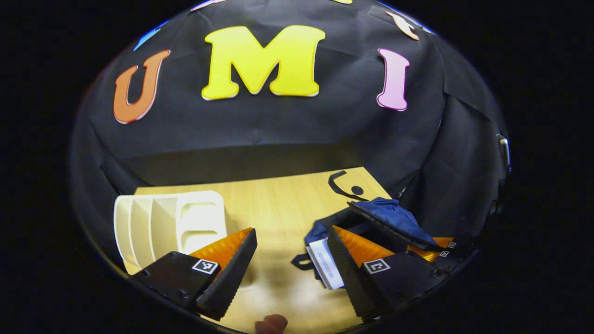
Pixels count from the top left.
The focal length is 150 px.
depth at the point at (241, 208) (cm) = 42
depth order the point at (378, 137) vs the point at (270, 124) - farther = point at (378, 137)
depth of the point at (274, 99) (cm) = 38
